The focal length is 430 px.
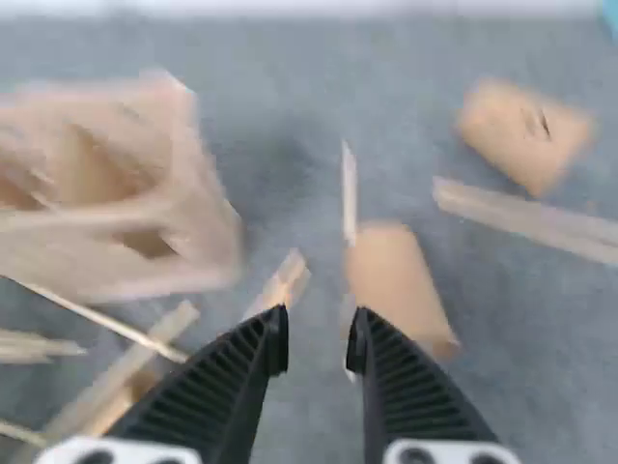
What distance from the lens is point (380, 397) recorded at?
91mm

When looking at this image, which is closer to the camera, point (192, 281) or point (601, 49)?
point (192, 281)

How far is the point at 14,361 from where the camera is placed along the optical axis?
323 mm

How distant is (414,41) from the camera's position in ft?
1.331

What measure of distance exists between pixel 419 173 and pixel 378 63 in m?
0.115

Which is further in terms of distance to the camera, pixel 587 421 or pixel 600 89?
pixel 600 89

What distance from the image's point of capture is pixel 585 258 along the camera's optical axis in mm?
337

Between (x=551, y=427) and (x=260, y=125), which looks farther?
(x=260, y=125)

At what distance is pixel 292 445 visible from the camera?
0.303m

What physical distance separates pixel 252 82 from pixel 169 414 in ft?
1.167

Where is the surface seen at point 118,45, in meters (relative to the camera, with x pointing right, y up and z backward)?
(-0.189, 0.175, -0.411)

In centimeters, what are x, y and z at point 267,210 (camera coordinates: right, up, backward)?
(-4.2, 1.8, -35.5)

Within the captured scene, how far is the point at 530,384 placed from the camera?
1.022ft

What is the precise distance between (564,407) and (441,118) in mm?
242

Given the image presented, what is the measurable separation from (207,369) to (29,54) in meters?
0.446

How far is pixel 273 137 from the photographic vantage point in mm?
377

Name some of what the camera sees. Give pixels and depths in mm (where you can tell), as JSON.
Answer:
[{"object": "paper cup", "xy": [396, 280]}, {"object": "basket", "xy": [106, 193]}, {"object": "loose stick", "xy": [348, 189], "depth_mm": 360}]

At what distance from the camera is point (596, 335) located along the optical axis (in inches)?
12.60
